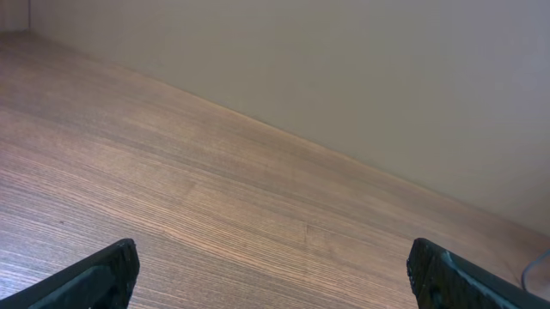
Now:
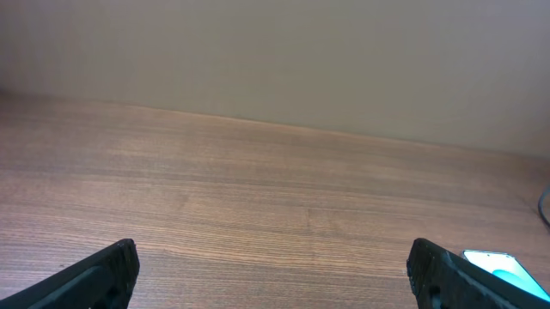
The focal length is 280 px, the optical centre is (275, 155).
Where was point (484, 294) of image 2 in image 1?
on the gripper
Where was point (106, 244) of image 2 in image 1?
[108, 211]
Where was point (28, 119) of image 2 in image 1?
[52, 67]
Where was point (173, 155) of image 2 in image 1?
[186, 139]
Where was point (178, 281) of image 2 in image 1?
[172, 266]
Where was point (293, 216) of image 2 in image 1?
[292, 229]
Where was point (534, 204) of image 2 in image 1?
[517, 273]
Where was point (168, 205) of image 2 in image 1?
[174, 187]
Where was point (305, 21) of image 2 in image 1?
[344, 43]
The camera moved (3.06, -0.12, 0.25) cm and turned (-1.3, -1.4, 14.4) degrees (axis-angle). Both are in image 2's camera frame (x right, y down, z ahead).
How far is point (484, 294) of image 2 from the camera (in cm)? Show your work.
In image 1: it moves with the camera, so can't triangulate
Depth ~ 6.4 cm
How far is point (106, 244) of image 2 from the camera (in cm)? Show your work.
In image 1: (108, 211)
Lens distortion: small
With the camera's turn undone = (108, 211) rotated by (1.3, 1.4, -14.4) degrees = (136, 242)
Parallax in x = 136 - 106 = 30 px
Pixels from centre = 136 - 275 = -139 px
Depth = (focal length * move right - pixels from centre * move ahead) / parallax = (280 * 3.06 - (-139) * 0.25) / 30 = (856.8 - (-34.75)) / 30 = 891.55 / 30 = 29.7 cm
